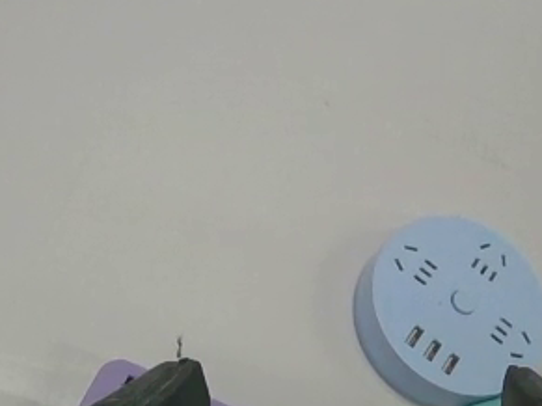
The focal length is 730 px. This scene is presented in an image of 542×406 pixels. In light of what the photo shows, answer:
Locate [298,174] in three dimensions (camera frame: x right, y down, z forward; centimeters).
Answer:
(1.7, -1.7, 44.0)

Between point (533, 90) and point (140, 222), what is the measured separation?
0.304 m

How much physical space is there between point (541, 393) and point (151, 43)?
15.42 inches

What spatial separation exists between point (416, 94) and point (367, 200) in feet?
0.321

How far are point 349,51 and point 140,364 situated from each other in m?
0.256

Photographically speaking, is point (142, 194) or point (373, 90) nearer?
point (142, 194)

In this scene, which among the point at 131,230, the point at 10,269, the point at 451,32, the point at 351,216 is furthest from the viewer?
the point at 451,32

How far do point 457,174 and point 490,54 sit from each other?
0.386ft

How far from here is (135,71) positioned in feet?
1.481

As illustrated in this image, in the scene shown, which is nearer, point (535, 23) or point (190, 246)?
point (190, 246)

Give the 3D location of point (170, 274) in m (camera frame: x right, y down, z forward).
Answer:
(-0.052, 0.038, 0.389)

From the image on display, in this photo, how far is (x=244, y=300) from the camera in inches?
15.37

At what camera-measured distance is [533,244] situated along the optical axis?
45.5 cm

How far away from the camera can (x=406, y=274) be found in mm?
387

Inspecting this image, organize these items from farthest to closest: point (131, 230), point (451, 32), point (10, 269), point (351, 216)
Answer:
1. point (451, 32)
2. point (351, 216)
3. point (131, 230)
4. point (10, 269)

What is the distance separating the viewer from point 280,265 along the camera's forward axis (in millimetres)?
406

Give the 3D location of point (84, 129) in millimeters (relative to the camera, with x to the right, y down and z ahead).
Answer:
(-100, -39, 423)

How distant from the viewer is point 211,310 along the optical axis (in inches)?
15.11

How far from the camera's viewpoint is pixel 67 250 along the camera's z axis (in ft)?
1.261

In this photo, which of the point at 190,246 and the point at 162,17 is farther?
the point at 162,17

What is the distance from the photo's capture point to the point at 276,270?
15.89 inches

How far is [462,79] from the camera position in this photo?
514 millimetres

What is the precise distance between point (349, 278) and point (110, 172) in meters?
0.142
